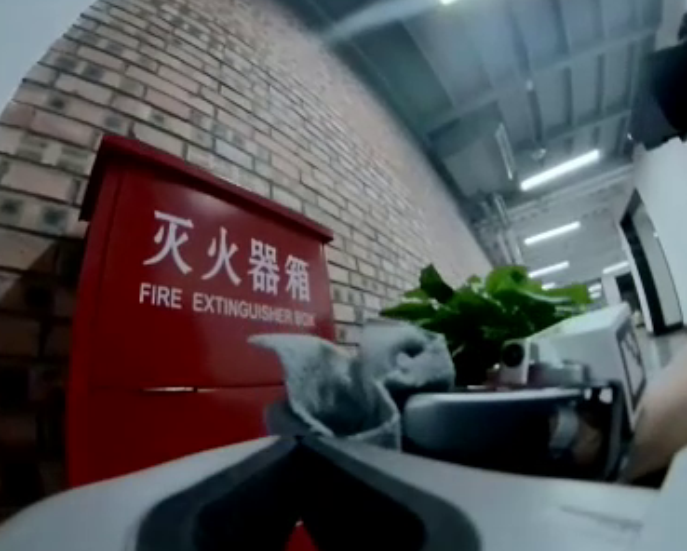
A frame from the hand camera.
Input: The red-brown brick wall located at (x=239, y=71) and the surface at (x=129, y=391): distance in millimeters?
Output: 982 millimetres
Input: How far off is the red-brown brick wall located at (x=239, y=71) from whoever took this picture in millimeters?
Output: 768 millimetres
Input: What distance is the surface at (x=129, y=391) from the camera at in millimeters?
Output: 169 millimetres
Input: farther from camera: the surface at (x=105, y=350) or the surface at (x=488, y=239)?
Output: the surface at (x=488, y=239)
Input: Depth estimate for the surface at (x=209, y=47), please. (in millimeters)
Output: 690 millimetres
